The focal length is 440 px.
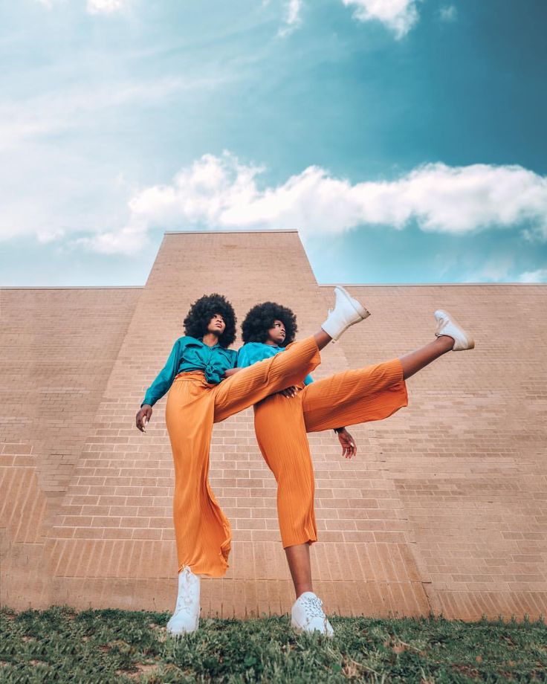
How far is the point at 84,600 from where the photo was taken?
12.1 feet

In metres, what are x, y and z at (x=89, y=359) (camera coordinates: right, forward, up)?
(-2.73, 6.54, -0.26)

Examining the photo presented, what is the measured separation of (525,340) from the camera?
23.7 ft

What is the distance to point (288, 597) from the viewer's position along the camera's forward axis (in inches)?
150

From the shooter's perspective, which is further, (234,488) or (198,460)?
(234,488)

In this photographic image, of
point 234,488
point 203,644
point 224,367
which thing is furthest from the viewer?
point 234,488

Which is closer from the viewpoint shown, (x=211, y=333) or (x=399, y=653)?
(x=399, y=653)

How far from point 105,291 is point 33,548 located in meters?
4.61

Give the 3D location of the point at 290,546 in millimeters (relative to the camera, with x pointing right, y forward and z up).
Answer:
(84, 2225, -1028)

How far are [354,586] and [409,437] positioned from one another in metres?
2.26

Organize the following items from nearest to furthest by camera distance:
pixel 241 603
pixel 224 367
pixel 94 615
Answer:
pixel 224 367 → pixel 94 615 → pixel 241 603

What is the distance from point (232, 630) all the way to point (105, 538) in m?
2.21

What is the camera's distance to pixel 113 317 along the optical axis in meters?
7.27

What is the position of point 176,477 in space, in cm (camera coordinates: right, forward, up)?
(-51, 232, -71)

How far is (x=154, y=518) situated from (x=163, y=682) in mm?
2595

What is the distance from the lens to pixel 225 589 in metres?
3.83

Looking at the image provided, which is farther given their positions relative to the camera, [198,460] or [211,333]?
[211,333]

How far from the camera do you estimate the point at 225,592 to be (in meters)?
3.81

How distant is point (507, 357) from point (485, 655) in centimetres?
551

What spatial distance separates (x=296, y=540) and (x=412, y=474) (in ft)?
11.3

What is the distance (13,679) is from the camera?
6.03ft

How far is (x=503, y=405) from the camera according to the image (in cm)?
621

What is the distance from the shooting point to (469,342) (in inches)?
86.7
